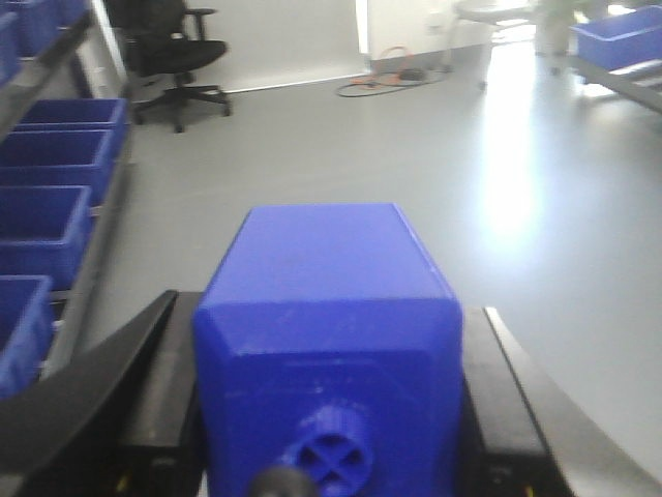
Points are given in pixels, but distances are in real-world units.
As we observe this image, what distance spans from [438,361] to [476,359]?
18 mm

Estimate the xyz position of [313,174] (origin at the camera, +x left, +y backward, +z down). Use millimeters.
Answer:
(25, -2442, -247)

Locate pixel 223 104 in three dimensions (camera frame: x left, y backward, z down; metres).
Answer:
(0.603, -3.255, -0.774)

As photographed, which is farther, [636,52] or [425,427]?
[636,52]

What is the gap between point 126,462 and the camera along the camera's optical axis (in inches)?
3.08

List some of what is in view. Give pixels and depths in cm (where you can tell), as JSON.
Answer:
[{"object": "shelf rail", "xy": [625, 88]}, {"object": "blue bin", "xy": [621, 36], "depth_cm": 248.9}]

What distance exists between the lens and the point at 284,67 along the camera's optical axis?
3.561 meters

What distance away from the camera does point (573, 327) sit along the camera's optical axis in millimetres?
1435

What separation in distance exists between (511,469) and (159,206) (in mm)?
2386

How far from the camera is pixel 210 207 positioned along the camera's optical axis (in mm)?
2279

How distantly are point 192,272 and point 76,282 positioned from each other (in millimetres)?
445

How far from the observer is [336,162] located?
252.6 centimetres

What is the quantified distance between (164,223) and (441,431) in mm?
2226

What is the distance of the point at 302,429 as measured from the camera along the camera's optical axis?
7.9 cm

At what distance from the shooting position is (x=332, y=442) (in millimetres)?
78

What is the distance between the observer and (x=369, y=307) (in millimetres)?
82

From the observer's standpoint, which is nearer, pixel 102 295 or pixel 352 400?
pixel 352 400

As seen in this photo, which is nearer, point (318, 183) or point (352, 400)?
point (352, 400)
